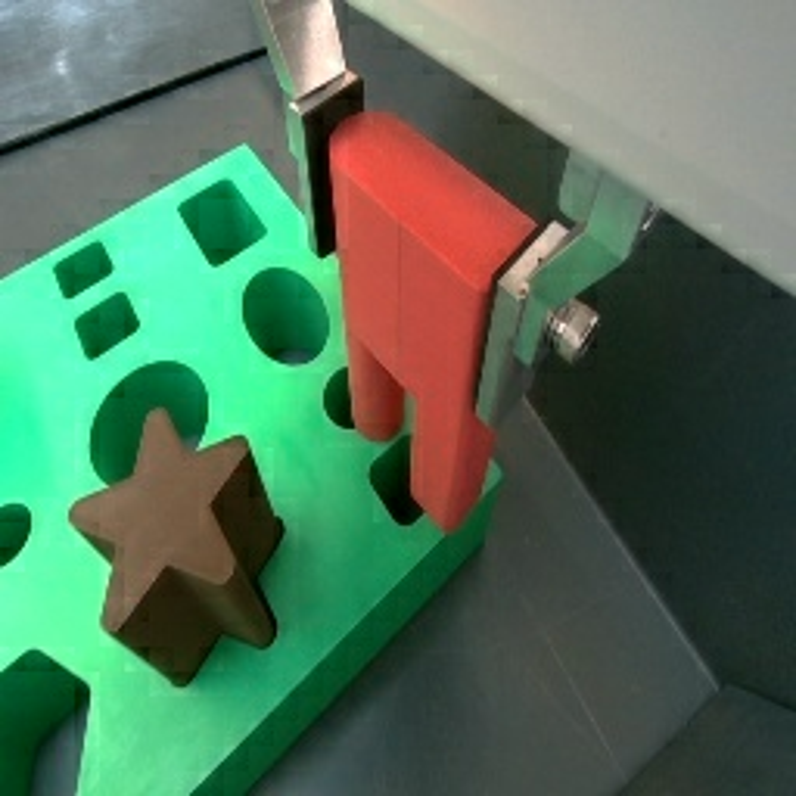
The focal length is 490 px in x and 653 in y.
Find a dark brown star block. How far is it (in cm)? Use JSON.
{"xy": [175, 548], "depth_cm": 13.6}
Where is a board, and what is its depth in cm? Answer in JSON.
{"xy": [188, 405], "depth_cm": 25.2}
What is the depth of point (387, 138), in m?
0.132
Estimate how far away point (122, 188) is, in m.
0.370
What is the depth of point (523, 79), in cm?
7.6
